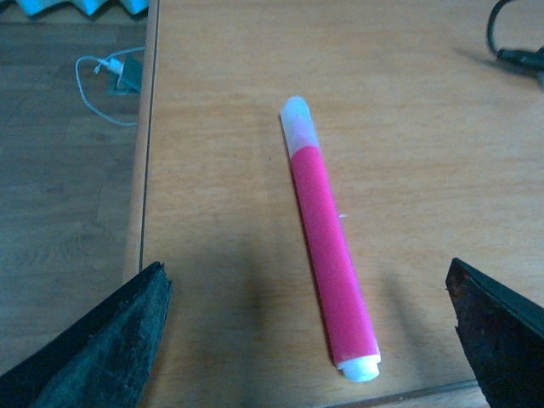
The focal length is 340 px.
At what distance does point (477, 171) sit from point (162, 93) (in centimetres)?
17.6

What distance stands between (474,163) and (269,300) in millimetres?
133

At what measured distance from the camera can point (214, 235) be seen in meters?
0.142

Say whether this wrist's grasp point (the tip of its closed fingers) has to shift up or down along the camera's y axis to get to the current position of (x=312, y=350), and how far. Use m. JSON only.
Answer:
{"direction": "down", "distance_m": 0.029}

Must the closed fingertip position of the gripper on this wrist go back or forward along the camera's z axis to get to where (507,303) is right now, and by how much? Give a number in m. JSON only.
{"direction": "back", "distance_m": 0.023}

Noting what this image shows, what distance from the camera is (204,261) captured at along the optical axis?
5.33 inches

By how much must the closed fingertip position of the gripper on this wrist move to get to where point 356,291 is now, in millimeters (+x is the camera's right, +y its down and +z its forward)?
(21, 8, 18)

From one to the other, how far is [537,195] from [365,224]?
9.7 cm

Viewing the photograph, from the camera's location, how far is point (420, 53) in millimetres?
237

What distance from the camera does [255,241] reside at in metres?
0.142

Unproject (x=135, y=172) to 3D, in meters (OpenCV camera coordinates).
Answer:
(-0.066, -0.018, 0.165)

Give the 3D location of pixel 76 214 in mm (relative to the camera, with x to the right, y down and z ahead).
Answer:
(-417, 13, 717)

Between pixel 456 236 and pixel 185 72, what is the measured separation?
0.566ft

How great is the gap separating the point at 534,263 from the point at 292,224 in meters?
0.107

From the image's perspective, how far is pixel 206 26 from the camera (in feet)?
0.768

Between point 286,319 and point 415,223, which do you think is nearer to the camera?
point 286,319

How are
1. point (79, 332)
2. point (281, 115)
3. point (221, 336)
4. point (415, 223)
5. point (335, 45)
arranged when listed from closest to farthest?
point (79, 332) < point (221, 336) < point (415, 223) < point (281, 115) < point (335, 45)

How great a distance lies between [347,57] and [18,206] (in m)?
0.774

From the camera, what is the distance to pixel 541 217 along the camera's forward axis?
0.162m

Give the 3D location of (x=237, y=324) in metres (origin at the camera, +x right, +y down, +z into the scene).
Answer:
(-0.012, 0.042, 0.123)

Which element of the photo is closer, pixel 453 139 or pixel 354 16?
pixel 453 139

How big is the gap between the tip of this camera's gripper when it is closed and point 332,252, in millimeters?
29

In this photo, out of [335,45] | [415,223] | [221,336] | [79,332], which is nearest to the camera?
[79,332]

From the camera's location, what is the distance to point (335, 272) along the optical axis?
12.3 centimetres

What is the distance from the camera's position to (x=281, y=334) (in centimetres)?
12.2

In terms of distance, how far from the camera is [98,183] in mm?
765

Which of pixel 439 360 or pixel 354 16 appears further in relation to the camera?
pixel 354 16
